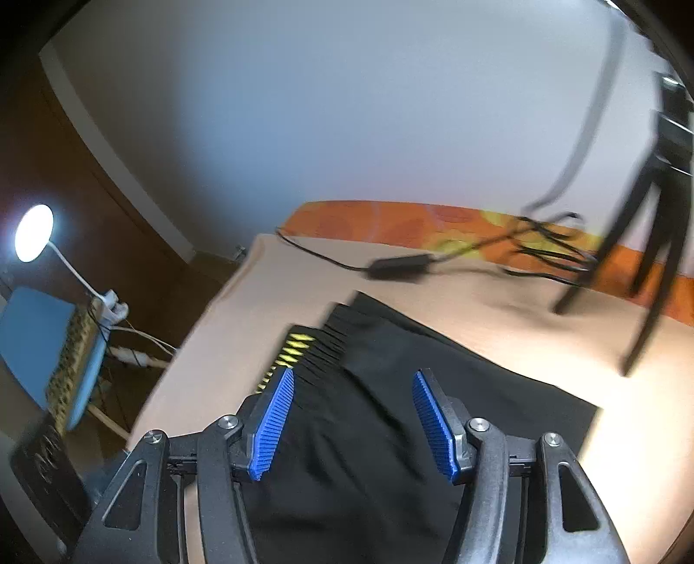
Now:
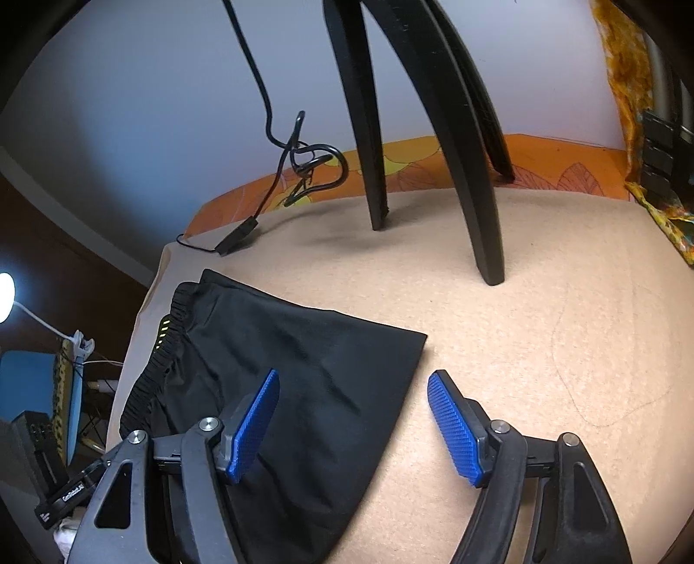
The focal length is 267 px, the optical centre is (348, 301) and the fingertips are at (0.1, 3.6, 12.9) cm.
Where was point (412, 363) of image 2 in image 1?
[583, 431]
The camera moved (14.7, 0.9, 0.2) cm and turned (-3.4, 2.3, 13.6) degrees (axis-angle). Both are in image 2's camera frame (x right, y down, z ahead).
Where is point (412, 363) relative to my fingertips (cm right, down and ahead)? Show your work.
Match in image 1: (583, 431)
Lens distortion: too large to triangulate
Depth by eye ≈ 12.5 cm
Right of the camera = (x − centre x) × depth / focal length = (412 − 348) × 12.5 / 267 = 3.0 cm
Down from the camera = (y − centre y) × depth / focal length = (363 − 301) × 12.5 / 267 = 2.9 cm
Offset = (right, down, depth) − fingertips = (3.0, 2.9, 12.5) − (0.1, 3.6, 12.9) = (2.9, -0.7, -0.4) cm
Between the fingers? maybe
